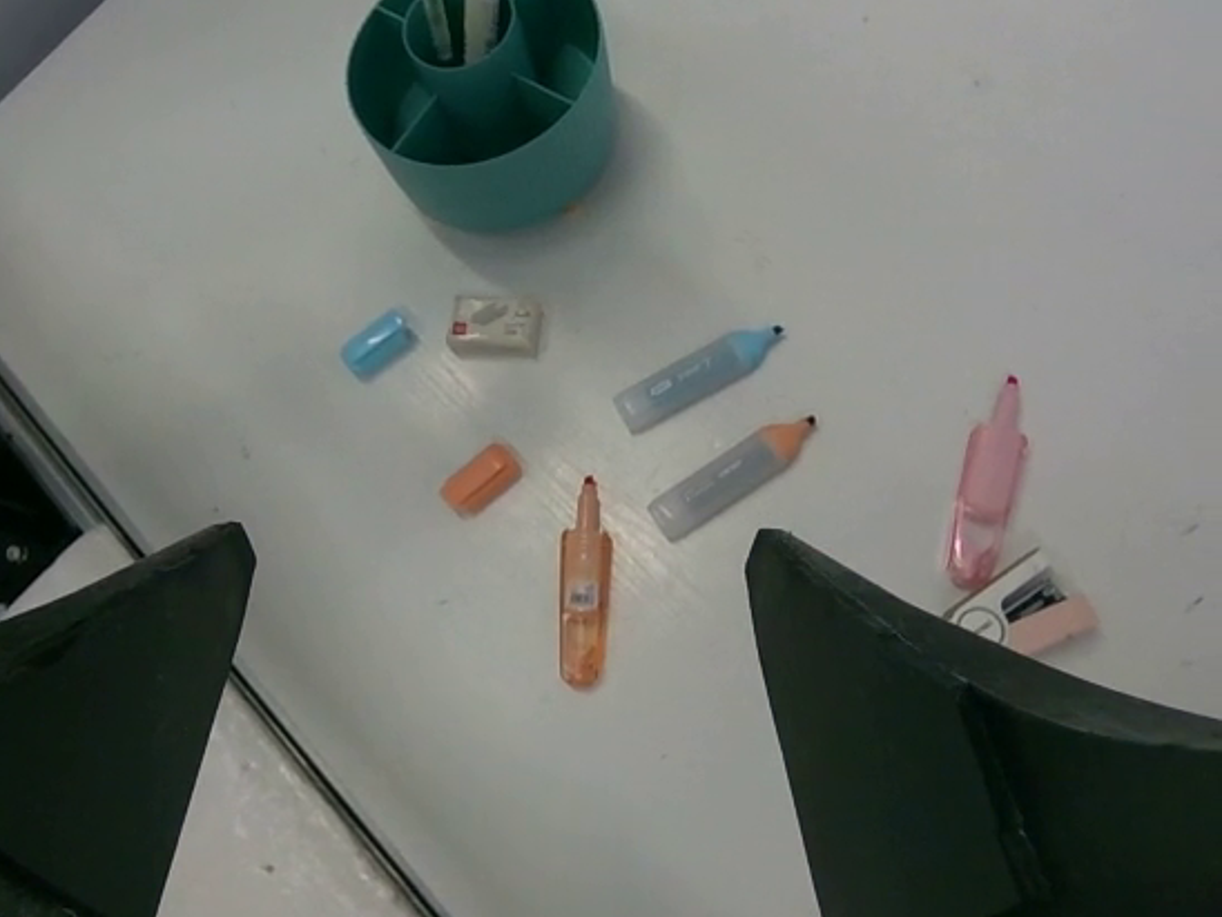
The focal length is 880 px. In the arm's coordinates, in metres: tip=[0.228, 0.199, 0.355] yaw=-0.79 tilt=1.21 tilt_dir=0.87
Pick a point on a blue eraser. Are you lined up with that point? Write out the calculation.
Blue eraser: at (386, 340)
Going straight down, the gripper lands at: (656, 674)
Offset right in the image ~ -0.156 m
Offset up in the image ~ 0.198 m
Image right, in the arm's axes = (cos(yaw), sin(yaw)) = (cos(-0.79), sin(-0.79)) = (0.704, -0.710)
Image up, in the arm's axes = (-sin(yaw), cos(yaw)) = (0.710, 0.704)
Move = offset right * image right + offset up * image up = -0.156 * (0.704, -0.710) + 0.198 * (0.710, 0.704) = (0.031, 0.250) m
Target = tip + move = (0.228, 0.199) + (0.031, 0.250) = (0.259, 0.449) m
Length of the move = sqrt(0.031**2 + 0.250**2) = 0.252 m
Lined up (within 0.02 m)? 0.252 >= 0.02, so no
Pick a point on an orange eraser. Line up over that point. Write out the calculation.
Orange eraser: at (496, 469)
Going straight down, the gripper lands at: (656, 674)
Offset right in the image ~ -0.085 m
Offset up in the image ~ 0.112 m
Image right, in the arm's axes = (cos(yaw), sin(yaw)) = (cos(-0.79), sin(-0.79)) = (0.704, -0.710)
Image up, in the arm's axes = (-sin(yaw), cos(yaw)) = (0.710, 0.704)
Move = offset right * image right + offset up * image up = -0.085 * (0.704, -0.710) + 0.112 * (0.710, 0.704) = (0.020, 0.139) m
Target = tip + move = (0.228, 0.199) + (0.020, 0.139) = (0.248, 0.338) m
Length of the move = sqrt(0.020**2 + 0.139**2) = 0.140 m
Lined up before the move (within 0.02 m)? 0.140 >= 0.02, so no
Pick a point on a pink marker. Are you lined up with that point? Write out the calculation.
Pink marker: at (995, 451)
Going straight down, the gripper lands at: (656, 674)
Offset right in the image ~ 0.178 m
Offset up in the image ~ 0.108 m
Image right, in the arm's axes = (cos(yaw), sin(yaw)) = (cos(-0.79), sin(-0.79)) = (0.704, -0.710)
Image up, in the arm's axes = (-sin(yaw), cos(yaw)) = (0.710, 0.704)
Move = offset right * image right + offset up * image up = 0.178 * (0.704, -0.710) + 0.108 * (0.710, 0.704) = (0.202, -0.050) m
Target = tip + move = (0.228, 0.199) + (0.202, -0.050) = (0.430, 0.149) m
Length of the move = sqrt(0.202**2 + (-0.050)**2) = 0.208 m
Lined up (within 0.02 m)? 0.208 >= 0.02, so no
